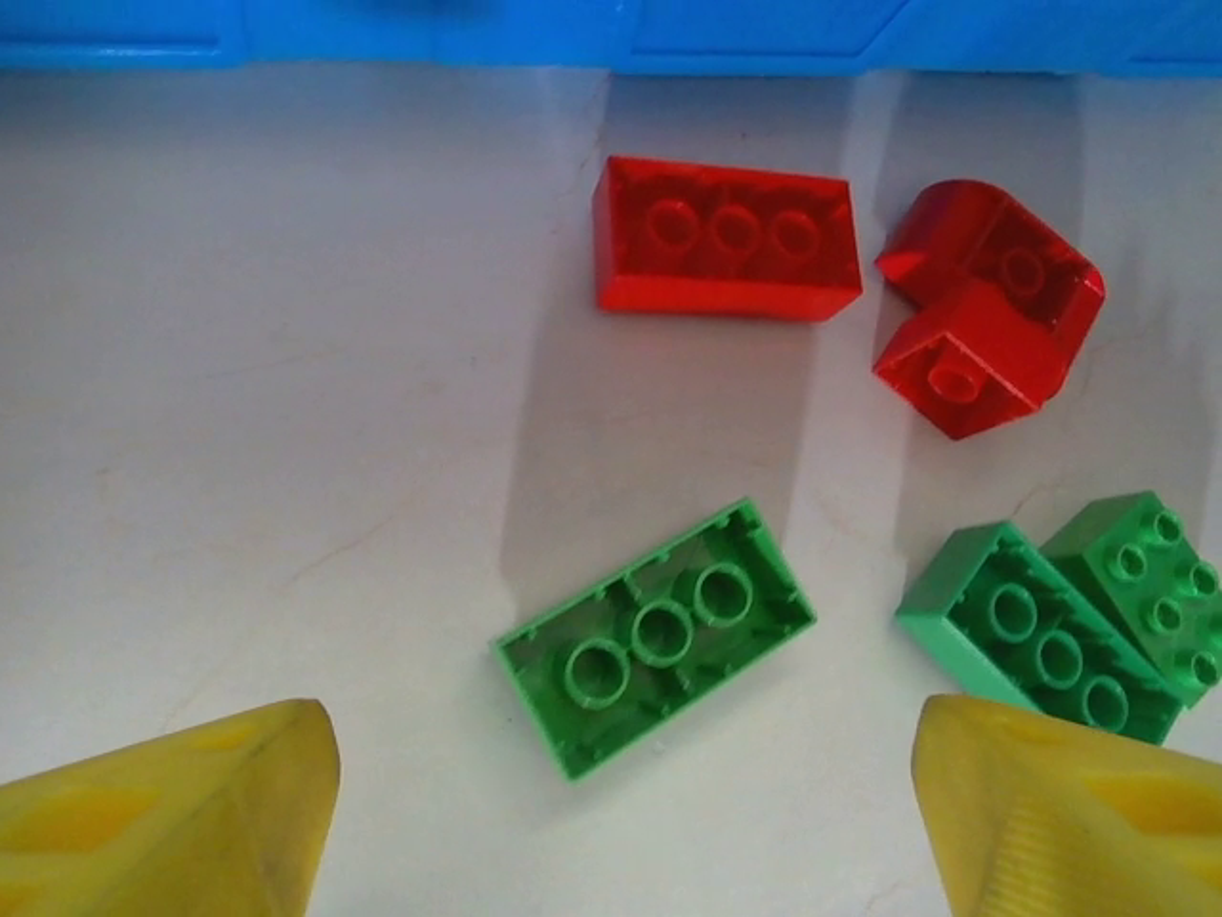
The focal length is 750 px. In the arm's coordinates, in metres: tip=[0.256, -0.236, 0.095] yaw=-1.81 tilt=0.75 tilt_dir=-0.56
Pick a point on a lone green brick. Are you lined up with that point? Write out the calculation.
Lone green brick: pixel (659, 637)
Spot straight below the gripper: (540, 705)
Offset right in the image ≈ 0.026 m
Offset up in the image ≈ 0.013 m
Image right, in the arm's axes = (cos(yaw), sin(yaw)) = (cos(-1.81), sin(-1.81)) = (-0.237, -0.972)
Image up, in the arm's axes = (-sin(yaw), cos(yaw)) = (0.972, -0.237)
Move = offset right × image right + offset up × image up = 0.026 × (-0.237, -0.972) + 0.013 × (0.972, -0.237) = (0.006, -0.028) m
New position = tip + move = (0.256, -0.236) + (0.006, -0.028) = (0.262, -0.264) m
Distance to move = √(0.006² + (-0.028)²) = 0.029 m
Lined up (within 0.02 m)? 0.029 ≥ 0.02, so no
